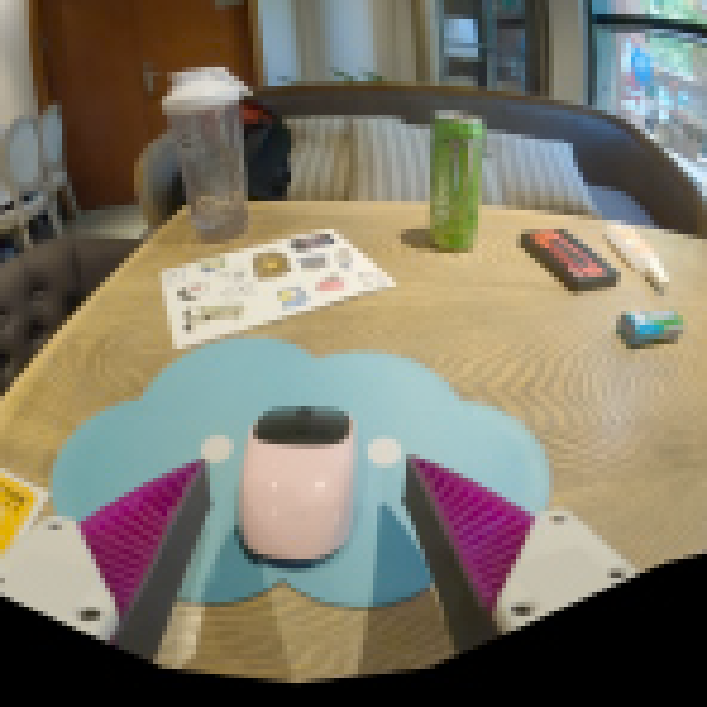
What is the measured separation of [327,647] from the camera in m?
0.16

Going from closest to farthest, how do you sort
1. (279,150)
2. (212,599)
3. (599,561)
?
(599,561) < (212,599) < (279,150)

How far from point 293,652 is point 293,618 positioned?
2.0 cm

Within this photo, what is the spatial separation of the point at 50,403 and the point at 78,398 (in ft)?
0.09

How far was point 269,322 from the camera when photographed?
36.3 cm

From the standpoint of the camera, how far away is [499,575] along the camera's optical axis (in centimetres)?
8.5

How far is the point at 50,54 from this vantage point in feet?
6.47

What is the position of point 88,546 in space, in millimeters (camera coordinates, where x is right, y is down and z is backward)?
(-66, 53, -84)

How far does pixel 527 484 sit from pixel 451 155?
0.33 m

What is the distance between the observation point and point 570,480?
0.764 ft

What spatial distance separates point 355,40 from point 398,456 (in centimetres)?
284.0

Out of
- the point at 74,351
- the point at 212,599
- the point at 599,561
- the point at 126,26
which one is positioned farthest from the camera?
the point at 126,26

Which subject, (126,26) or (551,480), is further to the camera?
(126,26)

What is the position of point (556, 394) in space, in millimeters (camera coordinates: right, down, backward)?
(155, 34, -291)

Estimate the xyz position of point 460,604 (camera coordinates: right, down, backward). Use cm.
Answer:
(2.9, 6.3, -8.7)

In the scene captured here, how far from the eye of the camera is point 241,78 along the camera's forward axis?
2403mm

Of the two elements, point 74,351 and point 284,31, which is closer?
point 74,351

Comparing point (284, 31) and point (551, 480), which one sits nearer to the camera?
point (551, 480)

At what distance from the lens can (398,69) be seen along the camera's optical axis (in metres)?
2.32

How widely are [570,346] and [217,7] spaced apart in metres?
3.13

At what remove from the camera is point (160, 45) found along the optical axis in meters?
2.15

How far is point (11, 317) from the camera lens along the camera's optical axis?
1.786 feet

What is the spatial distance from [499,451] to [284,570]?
0.15m
